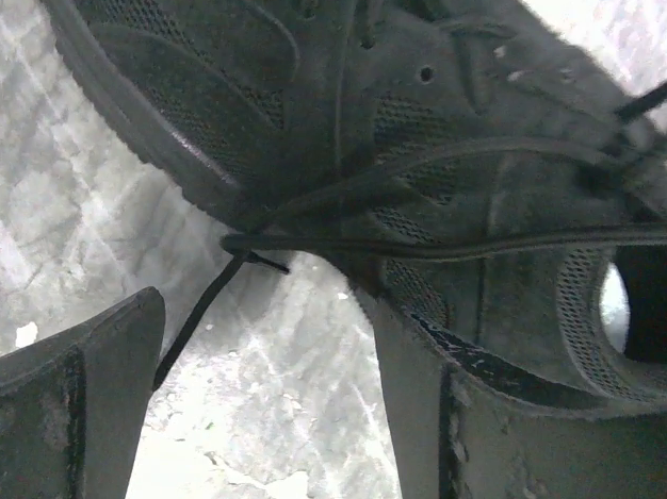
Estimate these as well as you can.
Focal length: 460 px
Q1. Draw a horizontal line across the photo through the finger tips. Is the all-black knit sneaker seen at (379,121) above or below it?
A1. above

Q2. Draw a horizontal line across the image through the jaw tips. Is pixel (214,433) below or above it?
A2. below

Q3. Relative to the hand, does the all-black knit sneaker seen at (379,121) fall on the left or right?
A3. right

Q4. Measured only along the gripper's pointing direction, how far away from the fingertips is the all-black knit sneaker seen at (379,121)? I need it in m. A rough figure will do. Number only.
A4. 0.01

